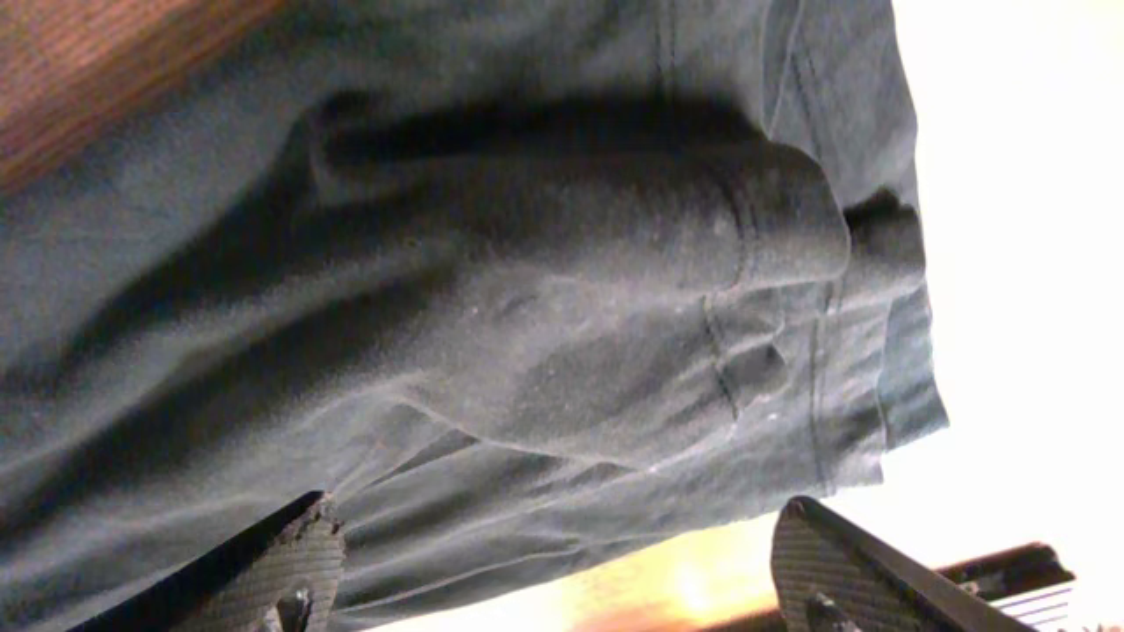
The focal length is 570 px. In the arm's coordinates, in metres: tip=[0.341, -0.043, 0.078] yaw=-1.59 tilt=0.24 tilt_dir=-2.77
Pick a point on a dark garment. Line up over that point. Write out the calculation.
Dark garment: at (459, 280)
Spot straight below the gripper: (535, 312)
Offset right in the image: about -0.017 m
Offset up in the image: about 0.012 m
Image right, in the arm's axes = (cos(yaw), sin(yaw)) = (cos(-1.59), sin(-1.59)) = (-0.019, -1.000)
Image up, in the arm's axes = (-sin(yaw), cos(yaw)) = (1.000, -0.019)
Move = offset right * image right + offset up * image up = -0.017 * (-0.019, -1.000) + 0.012 * (1.000, -0.019) = (0.012, 0.017) m
New position = tip + move = (0.341, -0.043) + (0.012, 0.017) = (0.353, -0.026) m
Length of the move = sqrt(0.012^2 + 0.017^2) = 0.021 m
Lined up before moving (within 0.02 m)? 0.021 >= 0.02, so no
